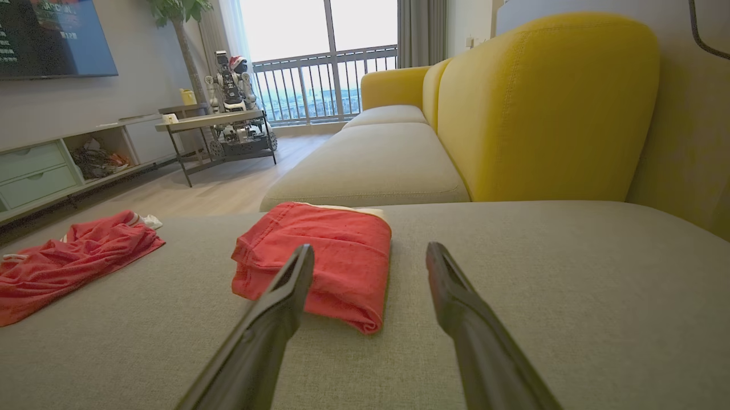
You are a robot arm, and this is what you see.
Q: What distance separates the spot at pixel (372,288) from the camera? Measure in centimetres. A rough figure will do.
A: 26cm
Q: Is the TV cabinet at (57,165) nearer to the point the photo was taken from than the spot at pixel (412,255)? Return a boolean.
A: false
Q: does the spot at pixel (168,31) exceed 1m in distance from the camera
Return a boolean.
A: true
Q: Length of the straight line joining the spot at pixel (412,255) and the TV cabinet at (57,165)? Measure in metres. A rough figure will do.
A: 2.54m
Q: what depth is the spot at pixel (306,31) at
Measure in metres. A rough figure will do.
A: 3.65m
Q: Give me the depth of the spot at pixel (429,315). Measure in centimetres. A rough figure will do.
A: 27cm
